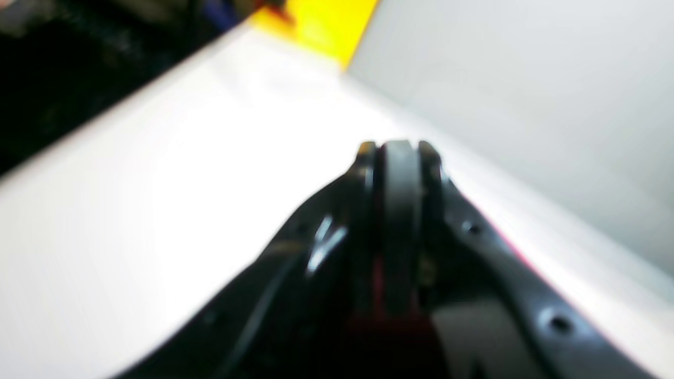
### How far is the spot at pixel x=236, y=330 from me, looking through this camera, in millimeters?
63

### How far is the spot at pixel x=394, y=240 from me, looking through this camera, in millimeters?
98

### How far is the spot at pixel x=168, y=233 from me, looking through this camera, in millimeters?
375

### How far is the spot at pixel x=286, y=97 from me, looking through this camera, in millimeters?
553

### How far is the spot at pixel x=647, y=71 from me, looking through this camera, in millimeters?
474

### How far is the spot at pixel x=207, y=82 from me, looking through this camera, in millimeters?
517

